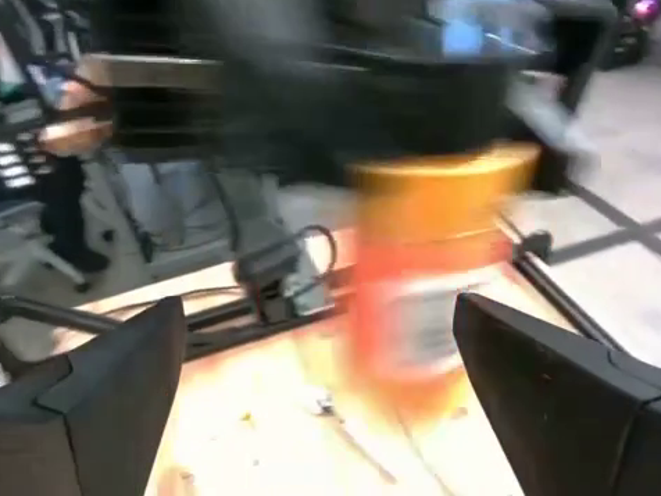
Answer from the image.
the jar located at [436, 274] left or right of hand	right
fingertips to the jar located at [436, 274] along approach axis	2.8 centimeters
